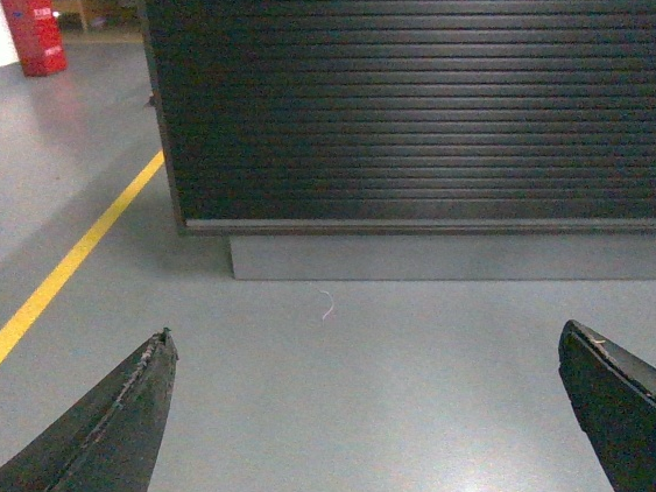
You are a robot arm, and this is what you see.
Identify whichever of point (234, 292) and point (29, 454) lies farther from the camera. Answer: point (234, 292)
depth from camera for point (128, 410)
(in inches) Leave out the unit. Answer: 3
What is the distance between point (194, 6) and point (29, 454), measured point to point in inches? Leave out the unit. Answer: 34
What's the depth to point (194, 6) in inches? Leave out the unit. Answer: 31
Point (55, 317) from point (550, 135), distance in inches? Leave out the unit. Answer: 41
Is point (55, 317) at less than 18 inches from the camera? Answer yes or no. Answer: No
